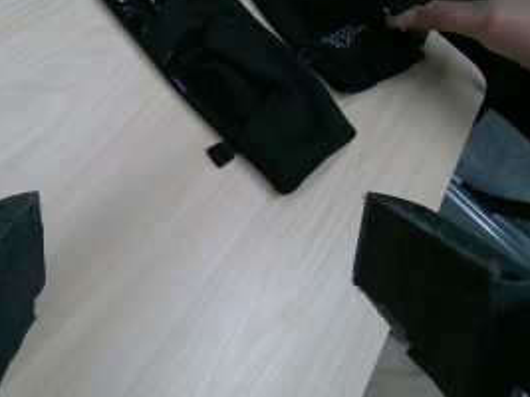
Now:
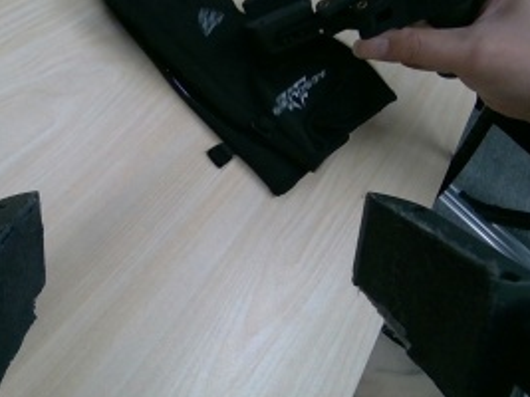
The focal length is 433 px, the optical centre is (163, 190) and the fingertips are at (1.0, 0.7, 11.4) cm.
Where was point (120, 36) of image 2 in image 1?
[114, 27]
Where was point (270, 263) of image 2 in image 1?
[273, 266]
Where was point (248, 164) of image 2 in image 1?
[250, 162]
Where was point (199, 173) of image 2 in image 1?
[198, 173]
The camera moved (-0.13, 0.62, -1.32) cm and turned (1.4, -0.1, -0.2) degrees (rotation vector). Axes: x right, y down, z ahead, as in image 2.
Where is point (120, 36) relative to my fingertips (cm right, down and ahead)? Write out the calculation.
In image 1: (114, 27)
Lens distortion: small
With the camera's turn undone = (114, 27) rotated by (-1.4, 0.1, 0.2) degrees = (116, 39)
Disparity in x = 116 - 120 = -4 px, too small to triangulate
Estimated depth ~ 29.2 cm
Right of the camera = (x - centre x) * depth / focal length = (120 - 163) * 29.2 / 433 = -2.9 cm
Down from the camera = (y - centre y) * depth / focal length = (36 - 190) * 29.2 / 433 = -10.4 cm
From the fingertips = (right, down, depth) - fingertips = (-2.9, -10.4, 29.2) - (1.0, 0.7, 11.4) = (-3.9, -11.1, 17.8) cm
Between the fingers? no
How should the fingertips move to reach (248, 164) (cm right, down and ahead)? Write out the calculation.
In image 1: (250, 162)
Lens distortion: small
With the camera's turn undone = (250, 162) rotated by (-1.4, 0.1, 0.2) degrees = (251, 173)
Disparity in y = 173 - 164 = 9 px, too small to triangulate
Estimated depth ~ 28.1 cm
Right of the camera = (x - centre x) * depth / focal length = (248 - 163) * 28.1 / 433 = 5.5 cm
Down from the camera = (y - centre y) * depth / focal length = (164 - 190) * 28.1 / 433 = -1.7 cm
From the fingertips = (right, down, depth) - fingertips = (5.5, -1.7, 28.1) - (1.0, 0.7, 11.4) = (4.5, -2.4, 16.7) cm
Between the fingers? no
